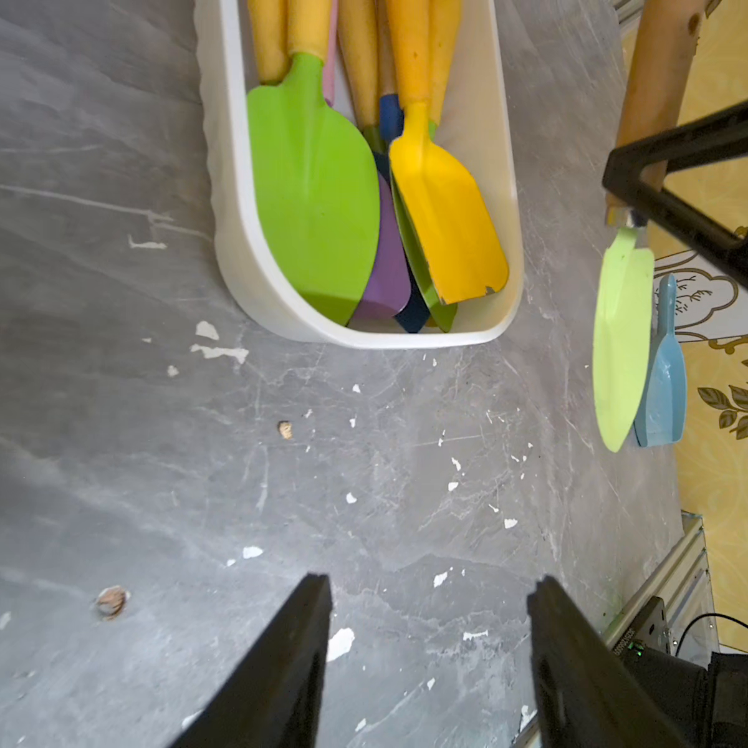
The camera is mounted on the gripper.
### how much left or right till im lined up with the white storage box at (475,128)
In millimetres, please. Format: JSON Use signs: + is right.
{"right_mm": 35}

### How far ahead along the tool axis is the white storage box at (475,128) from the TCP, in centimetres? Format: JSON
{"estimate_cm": 23.4}

